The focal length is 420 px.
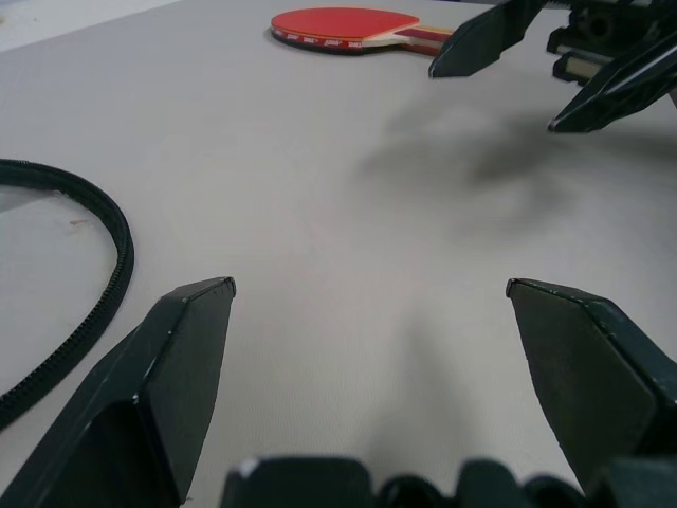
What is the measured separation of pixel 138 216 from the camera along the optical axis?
0.197 m

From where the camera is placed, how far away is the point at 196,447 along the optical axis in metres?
0.074

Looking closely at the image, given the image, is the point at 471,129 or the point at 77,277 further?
the point at 471,129

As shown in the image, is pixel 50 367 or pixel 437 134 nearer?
pixel 50 367

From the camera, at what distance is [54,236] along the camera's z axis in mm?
186

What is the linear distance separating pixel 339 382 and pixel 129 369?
92 mm

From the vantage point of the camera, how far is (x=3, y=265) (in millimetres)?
172

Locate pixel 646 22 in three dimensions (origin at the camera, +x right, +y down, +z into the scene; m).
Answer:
(0.133, -0.102, 0.179)

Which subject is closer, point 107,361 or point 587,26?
point 107,361

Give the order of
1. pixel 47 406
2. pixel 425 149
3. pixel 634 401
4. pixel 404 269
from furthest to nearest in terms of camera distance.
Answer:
1. pixel 425 149
2. pixel 404 269
3. pixel 47 406
4. pixel 634 401

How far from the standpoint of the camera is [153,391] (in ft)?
0.197

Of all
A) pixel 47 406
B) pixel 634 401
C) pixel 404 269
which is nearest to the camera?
pixel 634 401

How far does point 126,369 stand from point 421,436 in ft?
0.321

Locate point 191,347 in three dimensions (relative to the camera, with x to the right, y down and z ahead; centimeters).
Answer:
(-2.6, 1.6, 7.4)

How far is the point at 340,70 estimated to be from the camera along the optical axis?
0.359 m

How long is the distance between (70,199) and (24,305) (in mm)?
68

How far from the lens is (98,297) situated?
0.532ft

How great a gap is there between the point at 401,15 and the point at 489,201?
286 mm

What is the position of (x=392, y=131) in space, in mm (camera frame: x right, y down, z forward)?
(35, -82, 275)

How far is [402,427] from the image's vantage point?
13.3 centimetres

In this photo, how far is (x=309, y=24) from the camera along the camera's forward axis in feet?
1.305

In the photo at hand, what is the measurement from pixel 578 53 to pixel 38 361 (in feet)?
0.867

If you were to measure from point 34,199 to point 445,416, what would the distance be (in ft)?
0.699
